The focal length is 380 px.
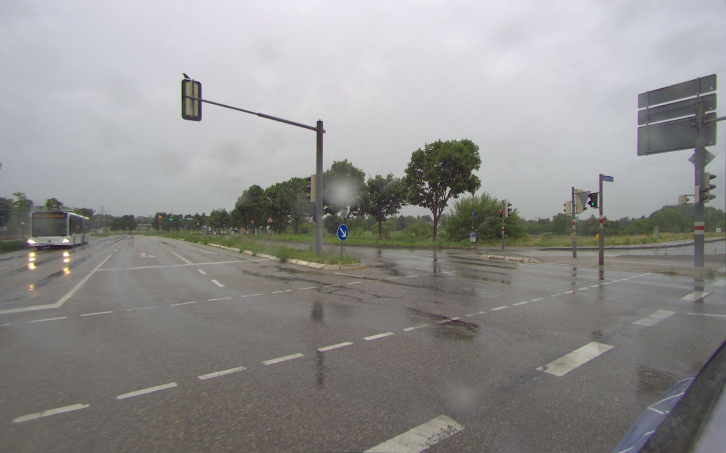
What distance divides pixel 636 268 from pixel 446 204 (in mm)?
22736

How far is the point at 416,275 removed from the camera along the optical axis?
1093 centimetres

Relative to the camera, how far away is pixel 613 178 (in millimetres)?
14758

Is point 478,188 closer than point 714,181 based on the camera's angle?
No

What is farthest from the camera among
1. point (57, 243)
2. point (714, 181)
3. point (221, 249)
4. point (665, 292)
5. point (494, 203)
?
point (494, 203)

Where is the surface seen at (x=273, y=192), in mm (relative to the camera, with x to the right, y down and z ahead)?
(-15518, -5170, 68590)

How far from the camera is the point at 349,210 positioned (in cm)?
4818

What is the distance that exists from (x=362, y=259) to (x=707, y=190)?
43.0 ft

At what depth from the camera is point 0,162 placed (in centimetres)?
2964

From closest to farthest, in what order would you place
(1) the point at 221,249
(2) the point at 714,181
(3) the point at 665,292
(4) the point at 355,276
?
(3) the point at 665,292
(4) the point at 355,276
(2) the point at 714,181
(1) the point at 221,249

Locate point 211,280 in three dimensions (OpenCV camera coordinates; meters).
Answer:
(-4.10, 1.58, 10.51)

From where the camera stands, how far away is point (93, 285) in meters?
9.84

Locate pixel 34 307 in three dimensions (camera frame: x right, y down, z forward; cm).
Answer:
(-610, 154, 707)

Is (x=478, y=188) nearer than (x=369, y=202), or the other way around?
(x=478, y=188)

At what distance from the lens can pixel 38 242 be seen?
2917cm

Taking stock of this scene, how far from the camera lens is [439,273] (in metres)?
11.5

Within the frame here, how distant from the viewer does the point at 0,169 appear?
97.4 feet

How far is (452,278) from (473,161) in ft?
79.7

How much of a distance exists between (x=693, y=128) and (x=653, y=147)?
137 centimetres

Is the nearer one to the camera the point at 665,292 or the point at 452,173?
the point at 665,292

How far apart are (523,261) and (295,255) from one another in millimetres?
9924

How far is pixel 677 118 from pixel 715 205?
3644 mm

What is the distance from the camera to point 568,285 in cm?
918
